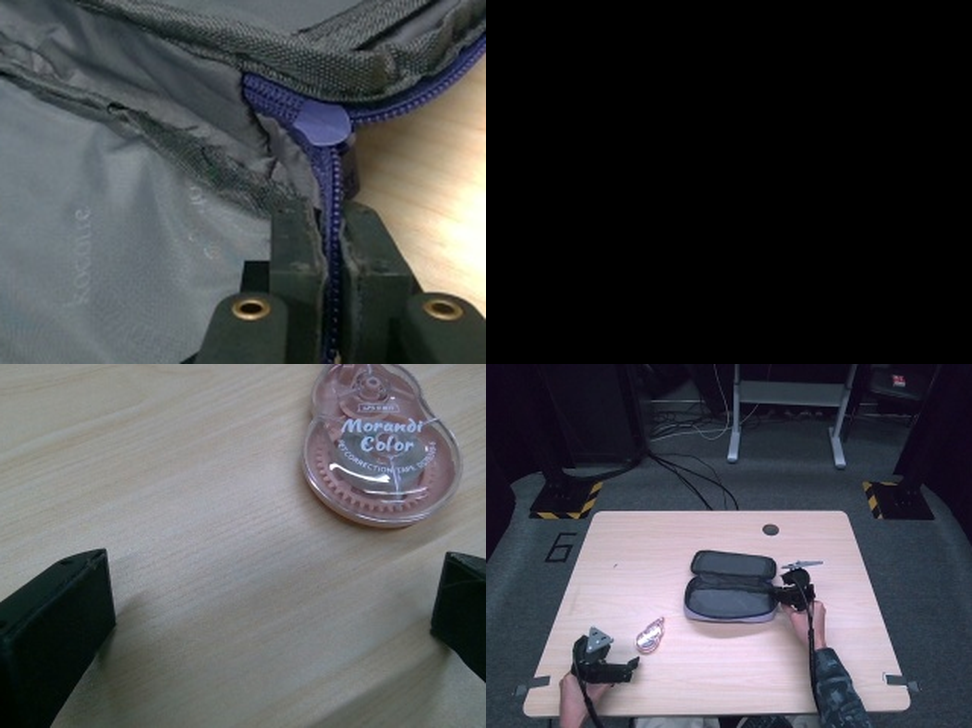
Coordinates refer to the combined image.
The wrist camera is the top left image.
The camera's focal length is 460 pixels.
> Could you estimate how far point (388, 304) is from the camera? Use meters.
0.074 m
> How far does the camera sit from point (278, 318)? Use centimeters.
6.7 cm
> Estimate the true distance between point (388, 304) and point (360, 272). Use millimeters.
7 mm
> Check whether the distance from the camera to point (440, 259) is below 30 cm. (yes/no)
Yes
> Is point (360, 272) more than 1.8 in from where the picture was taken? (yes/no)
Yes
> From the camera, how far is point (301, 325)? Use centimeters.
7.6 cm
